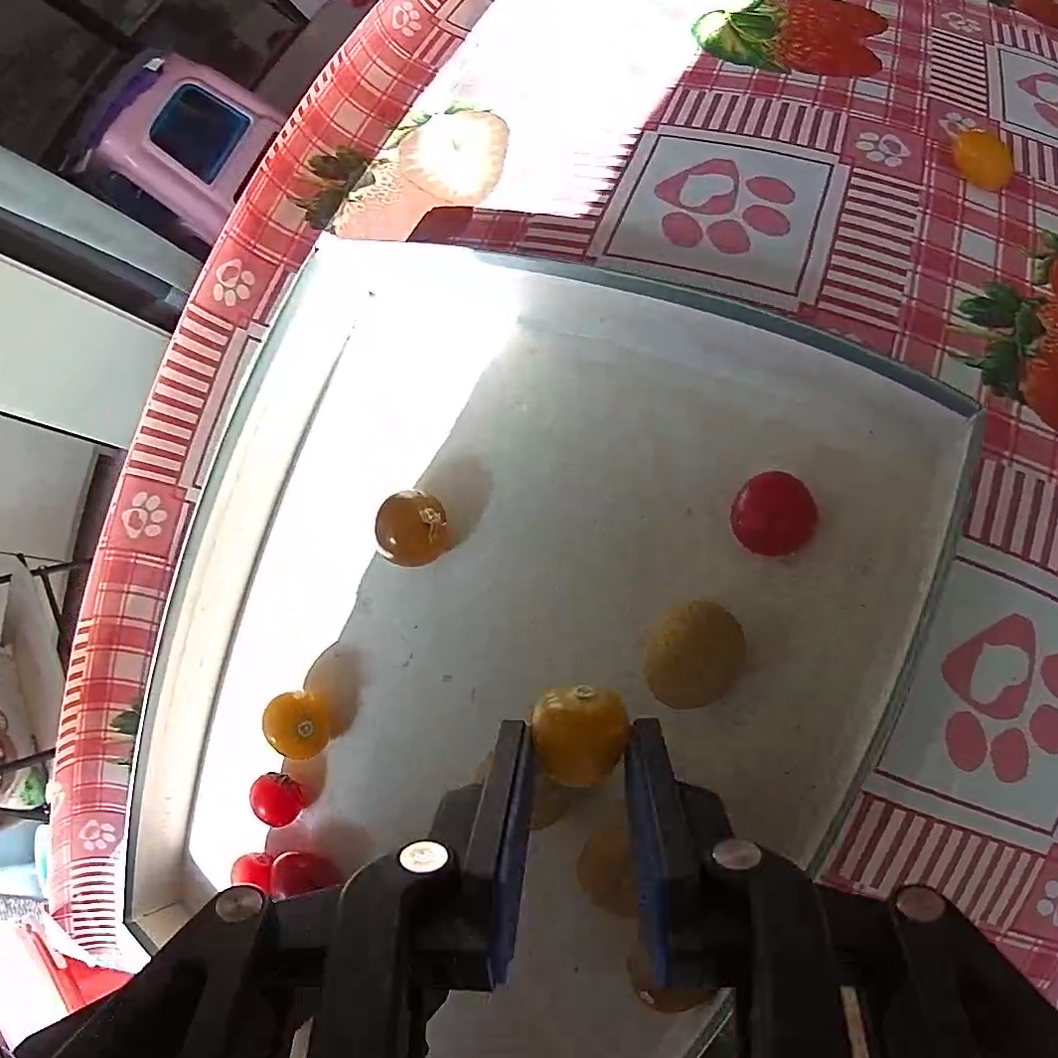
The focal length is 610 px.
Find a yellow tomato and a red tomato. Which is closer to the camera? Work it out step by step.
Yellow tomato: at (576, 726), depth ≈ 11.5 cm
Red tomato: at (775, 507), depth ≈ 14.1 cm
Compare the depths: 11.5 < 14.1
Answer: yellow tomato
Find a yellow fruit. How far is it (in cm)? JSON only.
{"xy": [984, 162], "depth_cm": 13.0}
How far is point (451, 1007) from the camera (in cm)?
17.0
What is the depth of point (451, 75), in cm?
20.1
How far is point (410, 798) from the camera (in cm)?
18.0
